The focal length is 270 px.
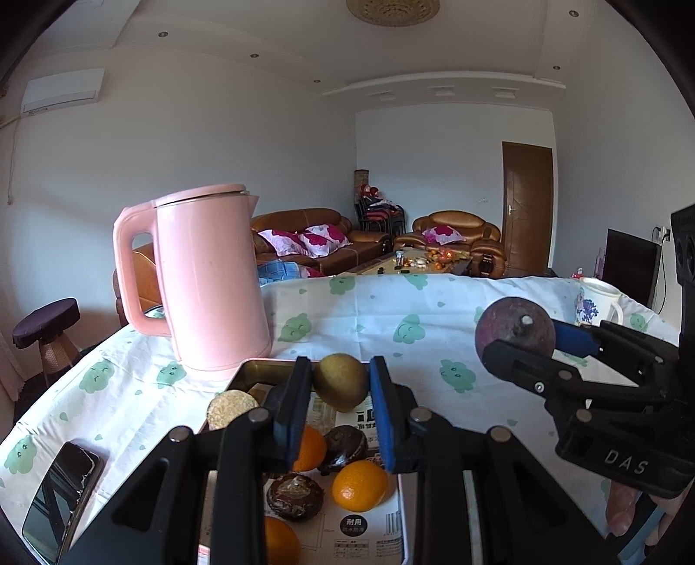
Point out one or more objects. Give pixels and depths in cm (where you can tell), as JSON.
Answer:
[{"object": "dark phone", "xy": [60, 496]}, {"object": "shallow metal tray", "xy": [243, 376], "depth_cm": 25.2}, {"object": "brownish-green pear-like fruit", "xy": [342, 387], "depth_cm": 11.0}, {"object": "pink kettle", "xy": [209, 278], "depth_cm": 26.9}]

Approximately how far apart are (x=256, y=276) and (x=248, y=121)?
307.1 cm

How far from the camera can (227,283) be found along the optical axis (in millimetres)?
284

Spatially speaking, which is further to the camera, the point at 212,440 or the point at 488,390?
the point at 488,390

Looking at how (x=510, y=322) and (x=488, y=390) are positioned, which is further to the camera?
(x=488, y=390)

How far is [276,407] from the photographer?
0.278 ft

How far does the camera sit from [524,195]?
3259 millimetres

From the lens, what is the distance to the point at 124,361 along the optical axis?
0.918 ft

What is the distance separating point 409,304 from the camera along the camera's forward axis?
436mm

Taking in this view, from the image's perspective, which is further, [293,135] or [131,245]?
[293,135]

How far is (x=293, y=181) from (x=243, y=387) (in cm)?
348.8

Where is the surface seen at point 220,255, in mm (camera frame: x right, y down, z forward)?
(-132, -46, 270)

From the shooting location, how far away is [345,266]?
8.952ft

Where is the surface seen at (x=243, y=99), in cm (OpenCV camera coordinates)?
(-112.1, -228.4, 228.3)

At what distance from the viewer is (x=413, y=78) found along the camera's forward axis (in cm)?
268.9

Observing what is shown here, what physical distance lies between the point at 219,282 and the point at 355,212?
4.522 meters

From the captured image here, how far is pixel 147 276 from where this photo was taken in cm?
109.1

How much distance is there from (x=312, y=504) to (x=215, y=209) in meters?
0.284
